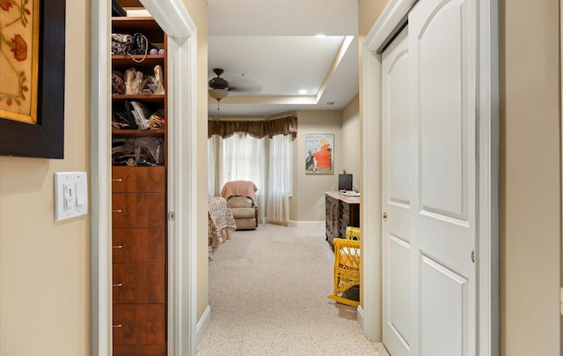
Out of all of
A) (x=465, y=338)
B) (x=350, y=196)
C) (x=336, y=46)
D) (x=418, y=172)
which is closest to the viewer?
(x=465, y=338)

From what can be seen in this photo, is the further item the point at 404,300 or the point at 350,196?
the point at 350,196

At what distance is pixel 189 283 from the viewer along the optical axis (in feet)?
5.73

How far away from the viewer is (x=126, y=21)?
1813mm

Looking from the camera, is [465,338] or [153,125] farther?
[153,125]

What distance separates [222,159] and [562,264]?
6495 mm

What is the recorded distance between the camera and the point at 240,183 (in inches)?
241

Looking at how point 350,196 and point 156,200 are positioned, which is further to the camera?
point 350,196

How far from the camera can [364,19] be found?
2025mm

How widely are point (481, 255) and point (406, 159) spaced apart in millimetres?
756

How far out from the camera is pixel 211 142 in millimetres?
6652

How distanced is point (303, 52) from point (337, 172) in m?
3.15

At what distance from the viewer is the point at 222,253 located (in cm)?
409

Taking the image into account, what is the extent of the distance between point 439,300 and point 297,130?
17.5 feet

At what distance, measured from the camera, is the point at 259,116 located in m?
6.80

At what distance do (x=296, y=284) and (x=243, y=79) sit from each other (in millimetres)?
3487

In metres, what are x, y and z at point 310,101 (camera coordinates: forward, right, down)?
(5.81, 0.63, -1.62)

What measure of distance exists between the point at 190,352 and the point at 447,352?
1.44 m

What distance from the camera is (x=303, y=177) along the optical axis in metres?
6.25

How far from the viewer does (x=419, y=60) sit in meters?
1.37

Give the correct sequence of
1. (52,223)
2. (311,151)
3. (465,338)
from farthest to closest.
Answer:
(311,151), (465,338), (52,223)

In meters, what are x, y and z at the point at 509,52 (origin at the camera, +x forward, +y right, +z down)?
(0.80, 0.67, -0.37)

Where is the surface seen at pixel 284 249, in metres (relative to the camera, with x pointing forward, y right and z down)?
(4.32, 0.05, 1.14)
